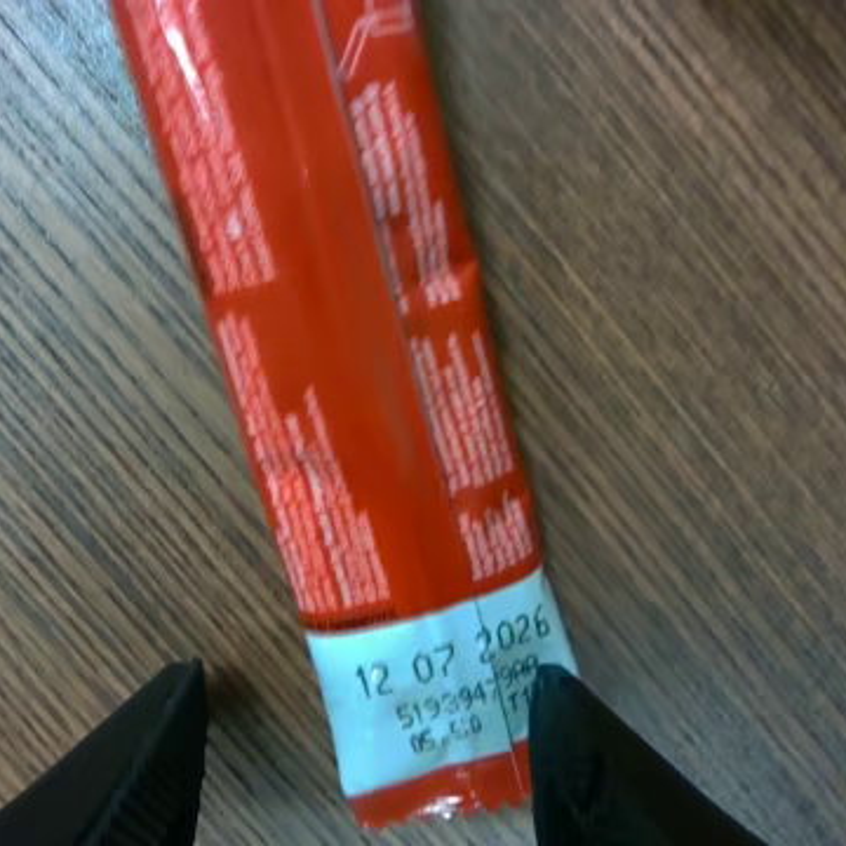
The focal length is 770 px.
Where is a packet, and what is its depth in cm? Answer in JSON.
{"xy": [287, 95], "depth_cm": 8.7}
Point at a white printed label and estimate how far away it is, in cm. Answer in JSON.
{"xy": [428, 677], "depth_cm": 9.3}
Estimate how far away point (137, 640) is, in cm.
10.0
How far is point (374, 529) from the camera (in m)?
0.09
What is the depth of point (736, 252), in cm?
9.7
